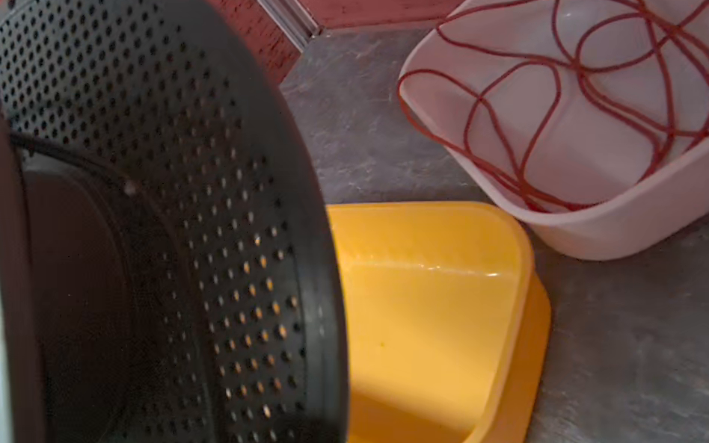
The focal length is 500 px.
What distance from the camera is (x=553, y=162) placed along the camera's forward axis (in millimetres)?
421

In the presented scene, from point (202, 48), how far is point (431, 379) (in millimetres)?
314

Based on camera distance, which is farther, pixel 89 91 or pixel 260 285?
pixel 89 91

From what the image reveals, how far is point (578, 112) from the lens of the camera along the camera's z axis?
0.43 metres

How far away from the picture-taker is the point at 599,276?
363 mm

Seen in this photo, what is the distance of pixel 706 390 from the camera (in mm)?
307

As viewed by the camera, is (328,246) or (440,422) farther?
(440,422)

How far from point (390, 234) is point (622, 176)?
151 millimetres

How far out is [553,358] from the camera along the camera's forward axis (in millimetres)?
350

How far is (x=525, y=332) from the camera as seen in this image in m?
0.31

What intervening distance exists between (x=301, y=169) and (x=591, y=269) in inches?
12.21

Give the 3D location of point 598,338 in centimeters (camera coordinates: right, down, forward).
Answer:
(13.3, 6.2, 34.4)

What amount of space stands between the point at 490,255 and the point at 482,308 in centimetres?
3.6

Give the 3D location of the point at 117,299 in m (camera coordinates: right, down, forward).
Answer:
(-0.058, 0.018, 0.115)

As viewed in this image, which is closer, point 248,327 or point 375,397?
point 248,327

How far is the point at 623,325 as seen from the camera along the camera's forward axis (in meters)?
0.34

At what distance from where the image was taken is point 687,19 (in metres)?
0.37

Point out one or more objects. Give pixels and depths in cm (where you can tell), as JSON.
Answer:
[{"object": "empty yellow tub", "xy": [440, 335], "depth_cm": 39.2}, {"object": "loose red cord", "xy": [597, 72]}]
